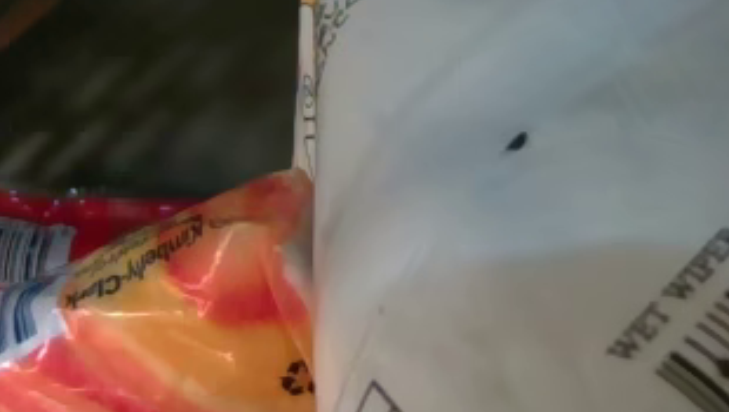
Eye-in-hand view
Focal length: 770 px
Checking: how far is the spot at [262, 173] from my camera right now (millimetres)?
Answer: 255 millimetres.
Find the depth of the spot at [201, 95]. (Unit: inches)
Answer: 10 inches.
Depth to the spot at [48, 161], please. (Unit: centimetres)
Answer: 27 centimetres.
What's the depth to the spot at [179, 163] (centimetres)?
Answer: 26 centimetres.
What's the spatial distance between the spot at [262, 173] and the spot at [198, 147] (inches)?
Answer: 1 inch.
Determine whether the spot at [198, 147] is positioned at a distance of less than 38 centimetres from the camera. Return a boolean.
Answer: True
